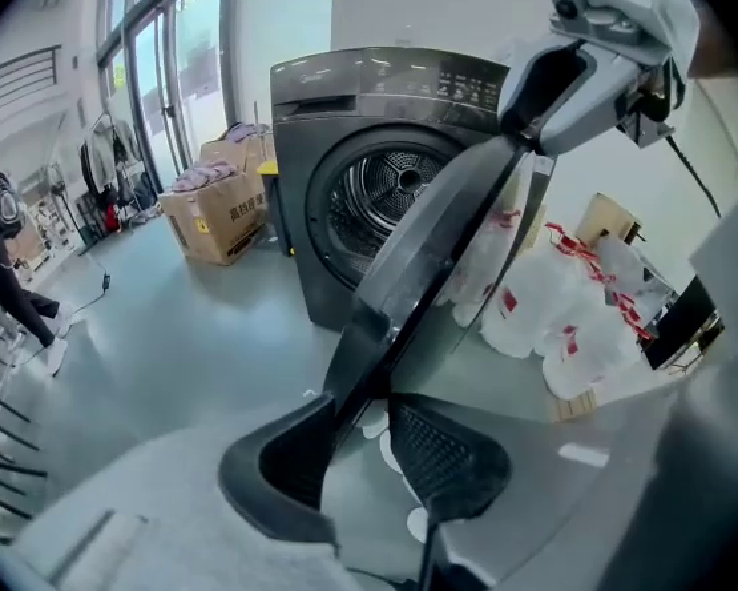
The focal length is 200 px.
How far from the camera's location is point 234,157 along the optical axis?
3.212 ft

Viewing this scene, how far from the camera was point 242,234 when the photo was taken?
111.9 centimetres

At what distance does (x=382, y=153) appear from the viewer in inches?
14.40

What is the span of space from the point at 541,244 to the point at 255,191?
1514 mm

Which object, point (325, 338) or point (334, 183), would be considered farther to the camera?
point (325, 338)

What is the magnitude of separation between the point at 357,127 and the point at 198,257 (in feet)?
4.32

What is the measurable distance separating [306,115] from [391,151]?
0.20 m

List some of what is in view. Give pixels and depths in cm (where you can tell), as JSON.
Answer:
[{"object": "dark washing machine", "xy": [365, 185]}, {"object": "cardboard box", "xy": [210, 213], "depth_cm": 85.8}]

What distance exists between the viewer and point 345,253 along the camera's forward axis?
0.60 m

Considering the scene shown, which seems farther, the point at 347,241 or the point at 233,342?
the point at 233,342

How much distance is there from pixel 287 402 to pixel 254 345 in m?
0.28

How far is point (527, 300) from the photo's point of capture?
62.8 centimetres

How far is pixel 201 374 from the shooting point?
600 mm

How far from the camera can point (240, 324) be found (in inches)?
31.26

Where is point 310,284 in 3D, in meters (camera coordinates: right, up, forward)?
(-0.198, 0.039, 0.664)

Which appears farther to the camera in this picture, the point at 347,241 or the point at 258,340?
the point at 258,340

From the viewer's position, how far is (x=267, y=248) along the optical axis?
1228mm

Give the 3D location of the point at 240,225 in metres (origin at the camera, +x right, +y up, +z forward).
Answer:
(-0.794, 0.436, 1.080)
